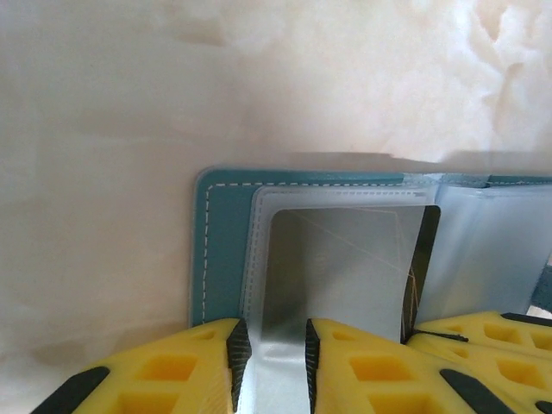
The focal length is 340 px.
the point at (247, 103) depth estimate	7.5 centimeters
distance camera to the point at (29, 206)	6.4 centimeters
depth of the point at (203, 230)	7.9 centimeters
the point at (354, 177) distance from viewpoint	9.0 centimeters
